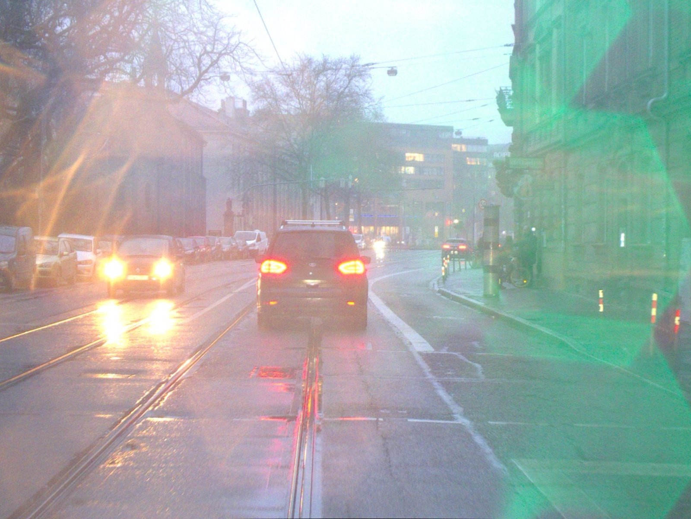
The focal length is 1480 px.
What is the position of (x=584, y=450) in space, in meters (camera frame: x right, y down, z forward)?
(1.78, 1.41, 11.03)

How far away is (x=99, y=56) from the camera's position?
2190 inches

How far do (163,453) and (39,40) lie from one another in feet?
90.0

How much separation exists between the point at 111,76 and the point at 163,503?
50.8 m

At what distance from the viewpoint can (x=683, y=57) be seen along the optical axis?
12.4 m

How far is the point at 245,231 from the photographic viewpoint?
2380 centimetres

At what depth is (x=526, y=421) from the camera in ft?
41.8

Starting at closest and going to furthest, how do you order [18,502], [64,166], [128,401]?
[18,502]
[128,401]
[64,166]

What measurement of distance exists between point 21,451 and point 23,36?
2883 cm

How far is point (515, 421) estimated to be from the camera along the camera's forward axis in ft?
41.9

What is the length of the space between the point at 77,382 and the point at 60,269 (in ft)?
97.3

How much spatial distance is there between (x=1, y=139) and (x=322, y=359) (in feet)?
110

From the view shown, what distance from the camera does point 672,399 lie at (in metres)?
15.1

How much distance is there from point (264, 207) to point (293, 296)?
149cm

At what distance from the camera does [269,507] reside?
8458mm

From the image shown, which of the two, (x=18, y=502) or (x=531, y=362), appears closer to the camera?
(x=18, y=502)

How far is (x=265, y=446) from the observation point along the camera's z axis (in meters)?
10.8

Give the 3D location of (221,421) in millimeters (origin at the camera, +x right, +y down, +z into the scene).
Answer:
(-1036, 1344, 12395)

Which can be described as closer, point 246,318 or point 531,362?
point 531,362

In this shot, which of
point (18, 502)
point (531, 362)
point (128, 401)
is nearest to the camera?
point (18, 502)

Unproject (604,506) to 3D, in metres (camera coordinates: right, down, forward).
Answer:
(1.52, 1.44, 8.68)

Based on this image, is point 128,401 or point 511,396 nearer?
point 128,401

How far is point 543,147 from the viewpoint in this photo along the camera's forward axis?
4717 cm
